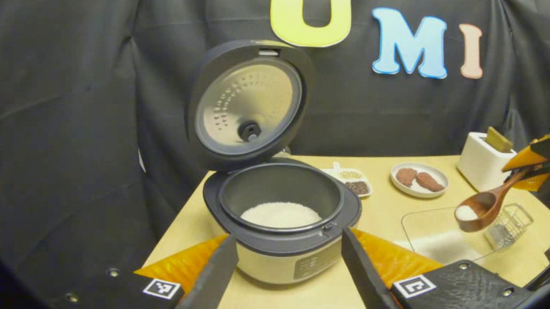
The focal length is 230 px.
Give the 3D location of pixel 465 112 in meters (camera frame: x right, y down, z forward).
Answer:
(0.932, -0.197, 0.812)

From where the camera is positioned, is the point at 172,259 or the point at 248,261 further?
the point at 248,261

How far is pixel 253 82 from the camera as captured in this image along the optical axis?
1.248 ft

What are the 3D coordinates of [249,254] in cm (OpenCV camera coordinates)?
(-3.9, 17.0, 30.8)

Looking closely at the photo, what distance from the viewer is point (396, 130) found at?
2.836ft

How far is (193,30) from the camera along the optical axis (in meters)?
0.71

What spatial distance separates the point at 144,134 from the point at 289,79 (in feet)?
2.43

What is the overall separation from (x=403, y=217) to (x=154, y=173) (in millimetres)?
995

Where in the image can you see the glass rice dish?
(444, 235)

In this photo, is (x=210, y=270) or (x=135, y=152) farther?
(x=135, y=152)

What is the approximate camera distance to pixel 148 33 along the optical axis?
0.68m

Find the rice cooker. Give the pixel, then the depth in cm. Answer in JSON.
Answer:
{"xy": [281, 235], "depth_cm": 31.5}

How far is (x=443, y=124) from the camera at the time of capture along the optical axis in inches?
33.30

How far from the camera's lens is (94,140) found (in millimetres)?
598

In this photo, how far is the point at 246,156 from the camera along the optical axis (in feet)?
1.54

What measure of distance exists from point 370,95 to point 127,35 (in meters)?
1.00

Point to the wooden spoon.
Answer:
(484, 206)

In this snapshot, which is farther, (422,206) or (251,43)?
(422,206)

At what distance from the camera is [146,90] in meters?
0.78

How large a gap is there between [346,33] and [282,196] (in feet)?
2.28
